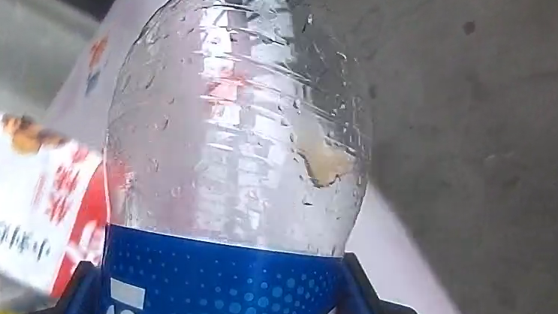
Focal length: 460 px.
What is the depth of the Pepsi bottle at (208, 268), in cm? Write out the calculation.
Physical size ≈ 5.3 cm
Endpoints: (105, 258), (337, 281)
Size in the image = √((337 - 105)² + (281 - 258)²) = 233 px
Distance from the camera = focal length × physical size / size in the image = 460 × 5.3 / 233 = 10.5 cm
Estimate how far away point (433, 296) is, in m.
0.22
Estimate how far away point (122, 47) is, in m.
0.60
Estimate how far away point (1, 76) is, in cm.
103.3
